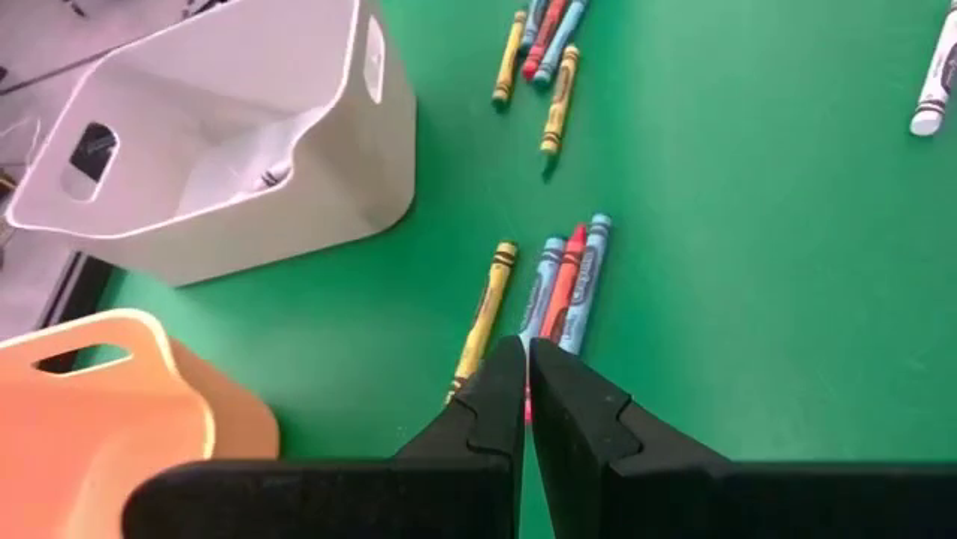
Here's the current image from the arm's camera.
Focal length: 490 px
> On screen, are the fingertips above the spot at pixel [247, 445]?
yes
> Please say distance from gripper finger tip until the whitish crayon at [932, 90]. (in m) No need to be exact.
~0.21m
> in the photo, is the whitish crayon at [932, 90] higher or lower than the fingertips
higher
